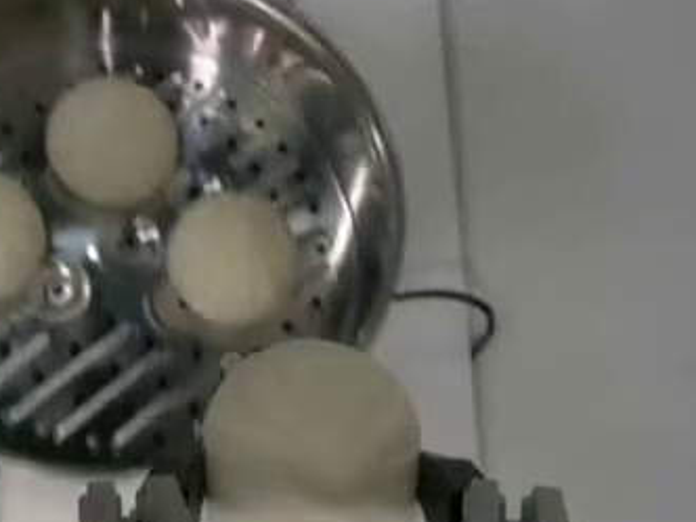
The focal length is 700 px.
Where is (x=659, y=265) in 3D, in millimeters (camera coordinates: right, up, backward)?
(297, -6, -702)

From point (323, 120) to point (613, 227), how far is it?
15.48 inches

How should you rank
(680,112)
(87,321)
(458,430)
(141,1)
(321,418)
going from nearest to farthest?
(321,418), (87,321), (141,1), (458,430), (680,112)

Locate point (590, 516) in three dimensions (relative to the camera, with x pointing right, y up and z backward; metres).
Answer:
(0.195, -0.208, -0.572)

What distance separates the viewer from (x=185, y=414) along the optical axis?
374mm

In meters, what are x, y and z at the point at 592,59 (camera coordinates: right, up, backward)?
(0.261, 0.216, -0.798)

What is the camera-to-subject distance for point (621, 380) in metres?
0.635

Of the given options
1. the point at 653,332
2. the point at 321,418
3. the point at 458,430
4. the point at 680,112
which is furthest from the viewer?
the point at 680,112

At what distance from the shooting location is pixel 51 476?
0.292m

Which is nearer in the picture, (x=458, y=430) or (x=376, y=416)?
(x=376, y=416)

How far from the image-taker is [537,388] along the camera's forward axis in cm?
60.8

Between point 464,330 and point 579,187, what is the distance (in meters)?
0.210

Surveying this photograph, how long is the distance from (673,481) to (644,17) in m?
0.528

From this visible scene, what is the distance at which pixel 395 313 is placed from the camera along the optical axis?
1.969 ft

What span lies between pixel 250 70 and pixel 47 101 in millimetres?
130

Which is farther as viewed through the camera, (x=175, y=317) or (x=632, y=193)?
(x=632, y=193)

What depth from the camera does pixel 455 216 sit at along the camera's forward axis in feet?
2.170

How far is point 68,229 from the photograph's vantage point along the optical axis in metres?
0.402

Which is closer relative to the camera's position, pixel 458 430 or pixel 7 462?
pixel 7 462

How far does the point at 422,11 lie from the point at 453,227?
256 millimetres

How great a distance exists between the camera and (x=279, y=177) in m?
0.441

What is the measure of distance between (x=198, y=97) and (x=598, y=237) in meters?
0.423

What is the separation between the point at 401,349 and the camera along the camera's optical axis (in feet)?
1.930
